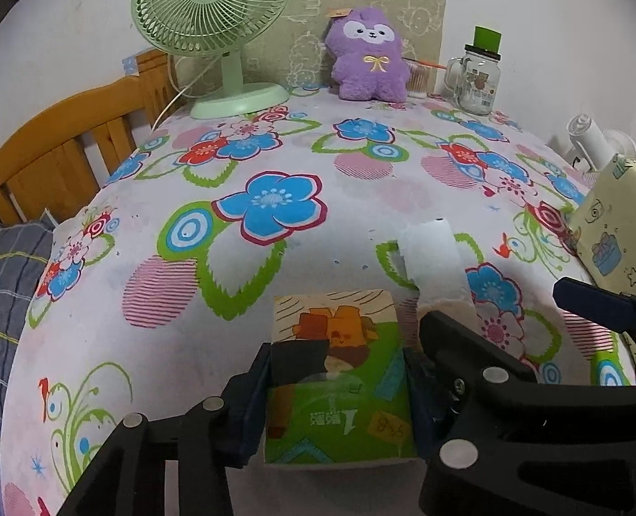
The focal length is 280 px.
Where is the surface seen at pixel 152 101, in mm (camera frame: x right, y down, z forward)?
(-342, -325, 442)

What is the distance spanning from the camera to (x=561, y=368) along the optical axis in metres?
0.11

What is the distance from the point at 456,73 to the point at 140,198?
56.5cm

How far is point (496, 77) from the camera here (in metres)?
0.37

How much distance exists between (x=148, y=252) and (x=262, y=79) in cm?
48.5

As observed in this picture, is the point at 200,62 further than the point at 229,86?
Yes

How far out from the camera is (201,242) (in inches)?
7.09

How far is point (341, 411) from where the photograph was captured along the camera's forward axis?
8.3 centimetres

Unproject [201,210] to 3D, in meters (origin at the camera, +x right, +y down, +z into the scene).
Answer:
(-0.090, -0.038, 0.205)

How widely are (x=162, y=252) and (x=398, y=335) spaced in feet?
0.53

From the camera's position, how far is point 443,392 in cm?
7.4

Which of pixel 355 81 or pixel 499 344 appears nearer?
pixel 499 344

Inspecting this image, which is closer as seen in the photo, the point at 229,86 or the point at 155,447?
the point at 155,447

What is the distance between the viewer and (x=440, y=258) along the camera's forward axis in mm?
143

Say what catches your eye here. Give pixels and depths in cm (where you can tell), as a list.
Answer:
- glass jar mug (477,80)
- green desk fan (212,27)
- purple plush toy (369,54): 37.4 cm
- flowered tablecloth (267,214): 19.8 cm
- wooden chair (57,155)

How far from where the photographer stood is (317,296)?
119 mm

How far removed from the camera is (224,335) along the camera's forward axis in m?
0.13

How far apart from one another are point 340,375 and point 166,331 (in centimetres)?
10.0
